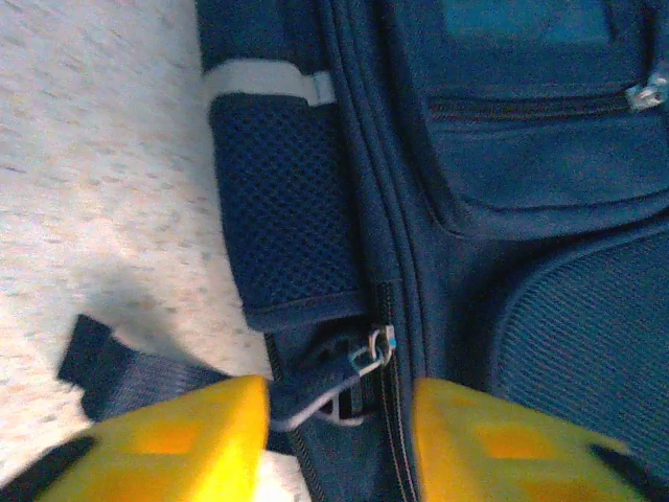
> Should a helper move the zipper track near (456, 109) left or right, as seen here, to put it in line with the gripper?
Left
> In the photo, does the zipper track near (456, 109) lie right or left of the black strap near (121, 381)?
Right
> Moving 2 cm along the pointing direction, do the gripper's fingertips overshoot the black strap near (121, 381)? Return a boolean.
False
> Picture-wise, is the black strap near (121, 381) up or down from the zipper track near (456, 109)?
Down
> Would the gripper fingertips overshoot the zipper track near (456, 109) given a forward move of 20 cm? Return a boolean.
True
